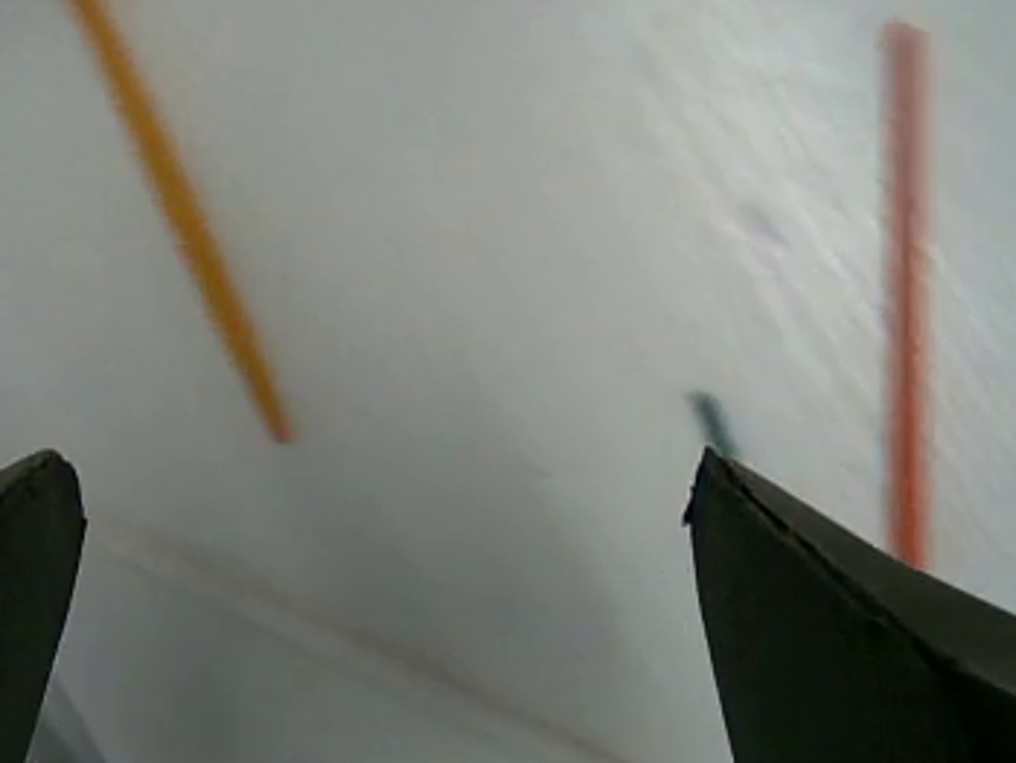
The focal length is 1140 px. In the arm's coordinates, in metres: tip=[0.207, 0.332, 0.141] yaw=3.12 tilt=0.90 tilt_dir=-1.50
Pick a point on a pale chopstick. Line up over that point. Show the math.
Pale chopstick: at (376, 645)
Where the gripper would land: (469, 427)
Offset right in the image ≈ -0.023 m
Offset up in the image ≈ -0.053 m
Image right, in the arm's axes = (cos(yaw), sin(yaw)) = (cos(3.12), sin(3.12)) = (-1.000, 0.022)
Image up, in the arm's axes = (-sin(yaw), cos(yaw)) = (-0.022, -1.000)
Move = offset right × image right + offset up × image up = -0.023 × (-1.000, 0.022) + (-0.053) × (-0.022, -1.000) = (0.024, 0.052) m
Goal = tip + move = (0.207, 0.332) + (0.024, 0.052) = (0.231, 0.384) m
Distance to move = √(0.024² + 0.052²) = 0.057 m
Lined up to begin with (within 0.02 m)? 0.057 ≥ 0.02, so no
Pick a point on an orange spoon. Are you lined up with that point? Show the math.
Orange spoon: at (114, 77)
Where the gripper would land: (469, 427)
Offset right in the image ≈ -0.087 m
Offset up in the image ≈ 0.086 m
Image right, in the arm's axes = (cos(yaw), sin(yaw)) = (cos(3.12), sin(3.12)) = (-1.000, 0.022)
Image up, in the arm's axes = (-sin(yaw), cos(yaw)) = (-0.022, -1.000)
Move = offset right × image right + offset up × image up = -0.087 × (-1.000, 0.022) + 0.086 × (-0.022, -1.000) = (0.085, -0.088) m
Goal = tip + move = (0.207, 0.332) + (0.085, -0.088) = (0.292, 0.244) m
Distance to move = √(0.085² + (-0.088)²) = 0.122 m
Lined up (within 0.02 m)? 0.122 ≥ 0.02, so no
